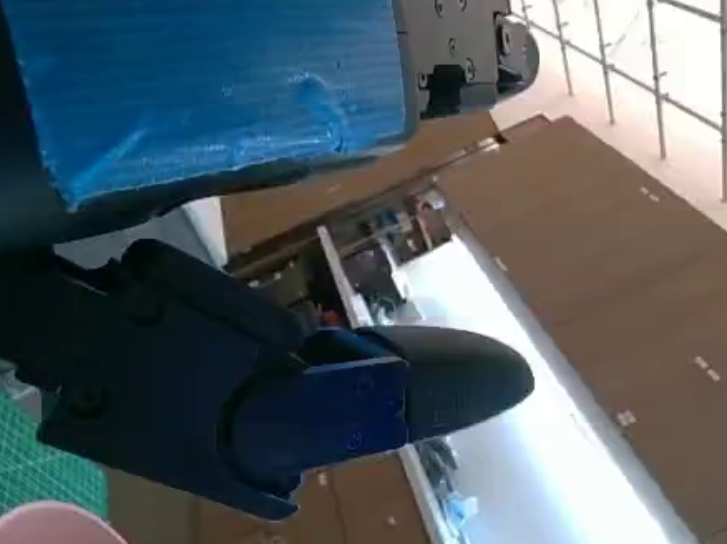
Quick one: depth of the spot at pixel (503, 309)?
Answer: approximately 2.90 m
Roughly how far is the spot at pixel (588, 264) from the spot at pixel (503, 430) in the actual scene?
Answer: approximately 0.75 m
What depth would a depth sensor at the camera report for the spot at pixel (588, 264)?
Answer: approximately 2.60 m
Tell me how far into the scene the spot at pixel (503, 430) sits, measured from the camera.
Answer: approximately 2.52 m
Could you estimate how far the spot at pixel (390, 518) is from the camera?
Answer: approximately 2.15 m
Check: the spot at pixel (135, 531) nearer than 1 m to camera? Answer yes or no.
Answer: no
